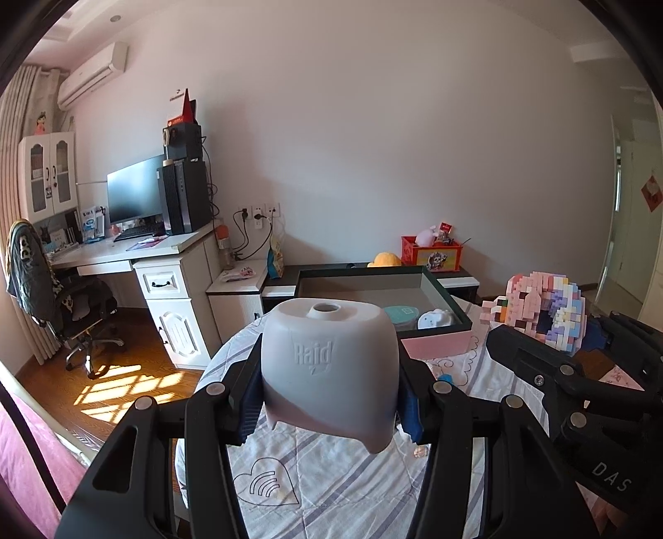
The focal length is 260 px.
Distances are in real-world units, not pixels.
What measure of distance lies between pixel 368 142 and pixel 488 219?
956 millimetres

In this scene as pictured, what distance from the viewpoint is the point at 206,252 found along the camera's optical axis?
1221 mm

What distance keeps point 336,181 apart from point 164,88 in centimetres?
133.9

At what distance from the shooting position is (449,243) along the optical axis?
1.403 metres

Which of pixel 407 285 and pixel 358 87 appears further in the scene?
pixel 358 87

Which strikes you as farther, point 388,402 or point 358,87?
point 358,87

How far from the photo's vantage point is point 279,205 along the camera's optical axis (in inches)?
55.74

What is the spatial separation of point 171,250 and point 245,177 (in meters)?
0.633

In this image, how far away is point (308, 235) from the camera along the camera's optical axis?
148.7cm

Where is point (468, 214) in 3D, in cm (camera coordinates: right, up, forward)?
(92.2, 38.3, 144.6)

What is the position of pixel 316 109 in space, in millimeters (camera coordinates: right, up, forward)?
(-54, 911, 1214)

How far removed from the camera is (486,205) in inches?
56.00

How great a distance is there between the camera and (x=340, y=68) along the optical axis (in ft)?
3.665

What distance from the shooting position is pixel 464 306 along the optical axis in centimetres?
46.9

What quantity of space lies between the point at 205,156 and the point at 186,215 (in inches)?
17.60

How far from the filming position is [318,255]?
1.533m
